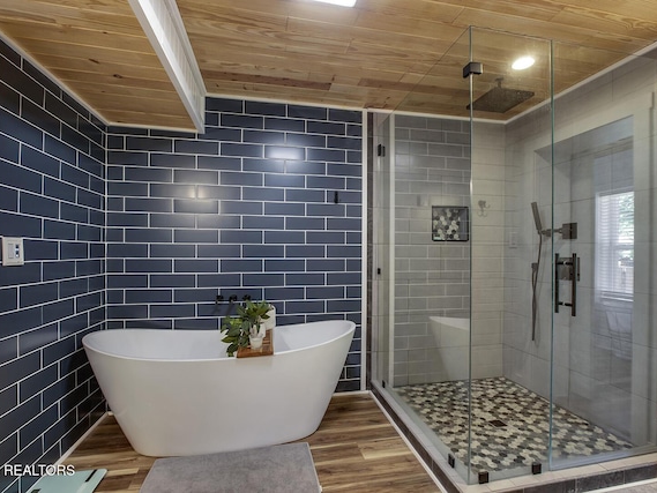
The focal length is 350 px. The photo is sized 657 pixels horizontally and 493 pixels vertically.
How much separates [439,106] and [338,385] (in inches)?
94.9

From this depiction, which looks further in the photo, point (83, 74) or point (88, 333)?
point (88, 333)

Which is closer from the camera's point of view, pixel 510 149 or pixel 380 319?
pixel 510 149

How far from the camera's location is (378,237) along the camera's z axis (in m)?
3.07

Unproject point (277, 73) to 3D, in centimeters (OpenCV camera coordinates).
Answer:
(-35, -122, 247)

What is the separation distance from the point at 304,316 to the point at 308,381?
0.77 metres

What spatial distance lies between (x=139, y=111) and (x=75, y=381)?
73.6 inches

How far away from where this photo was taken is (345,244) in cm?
304

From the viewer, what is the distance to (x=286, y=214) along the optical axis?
293cm

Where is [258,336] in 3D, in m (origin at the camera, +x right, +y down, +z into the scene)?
(-0.43, 0.56, 2.19)

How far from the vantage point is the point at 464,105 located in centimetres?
219

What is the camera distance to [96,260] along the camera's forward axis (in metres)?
2.59

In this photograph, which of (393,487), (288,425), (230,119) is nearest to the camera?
(393,487)

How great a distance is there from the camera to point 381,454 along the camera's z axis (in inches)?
85.9

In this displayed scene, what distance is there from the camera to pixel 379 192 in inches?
120

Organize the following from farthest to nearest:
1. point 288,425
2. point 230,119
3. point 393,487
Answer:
point 230,119
point 288,425
point 393,487

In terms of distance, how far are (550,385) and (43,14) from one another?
3.37 m

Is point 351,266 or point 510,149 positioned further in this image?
point 351,266

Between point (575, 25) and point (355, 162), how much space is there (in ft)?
5.54

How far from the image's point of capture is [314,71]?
243 centimetres

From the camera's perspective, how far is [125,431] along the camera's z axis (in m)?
2.20

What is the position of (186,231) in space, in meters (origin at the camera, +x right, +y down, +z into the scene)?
(-1.11, -0.12, 2.79)

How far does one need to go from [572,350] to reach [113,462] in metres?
3.01
